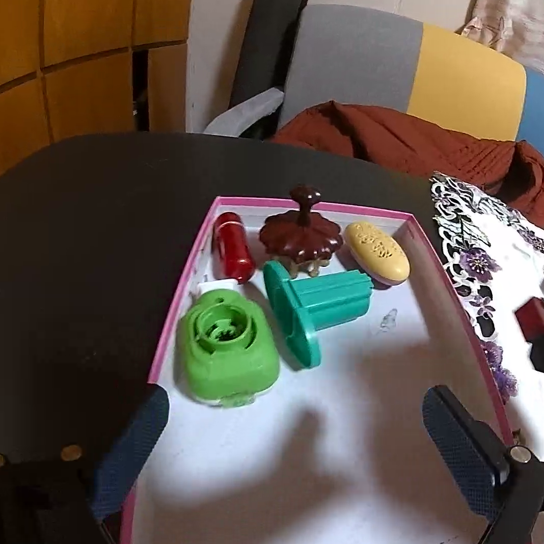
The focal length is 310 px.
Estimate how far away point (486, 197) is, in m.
0.424
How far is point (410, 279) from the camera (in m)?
0.259
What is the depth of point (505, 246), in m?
0.335
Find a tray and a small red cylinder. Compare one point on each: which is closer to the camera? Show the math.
Tray: at (321, 490), depth ≈ 13.7 cm
Small red cylinder: at (230, 246), depth ≈ 23.3 cm
Compare the depths: 13.7 < 23.3
Closer: tray
